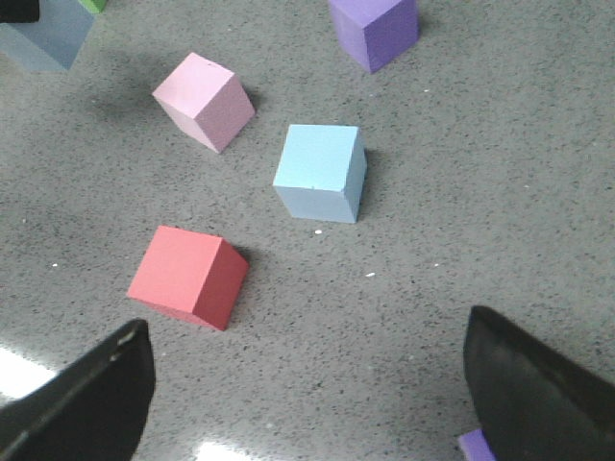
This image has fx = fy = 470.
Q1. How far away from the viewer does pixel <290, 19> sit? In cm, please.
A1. Pixel <290, 19> sits about 54.7 cm away.

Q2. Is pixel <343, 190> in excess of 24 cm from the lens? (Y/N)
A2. Y.

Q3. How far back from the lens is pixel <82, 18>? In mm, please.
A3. Looks like 443 mm.

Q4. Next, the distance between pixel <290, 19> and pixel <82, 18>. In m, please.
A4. Around 0.221 m, point to point.

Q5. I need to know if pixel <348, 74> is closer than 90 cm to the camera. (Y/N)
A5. Y.

